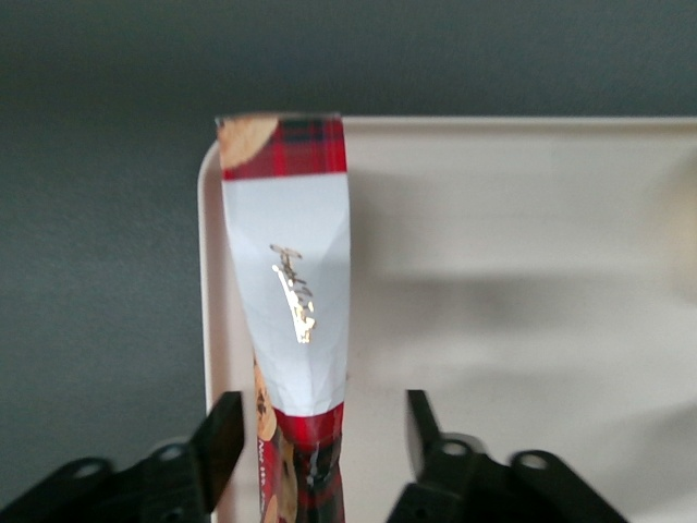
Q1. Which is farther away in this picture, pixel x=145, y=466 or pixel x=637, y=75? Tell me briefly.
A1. That would be pixel x=637, y=75.

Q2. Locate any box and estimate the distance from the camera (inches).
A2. x=293, y=294, 5 inches

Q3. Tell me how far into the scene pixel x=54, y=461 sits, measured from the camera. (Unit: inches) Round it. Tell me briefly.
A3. I'd estimate 8 inches.

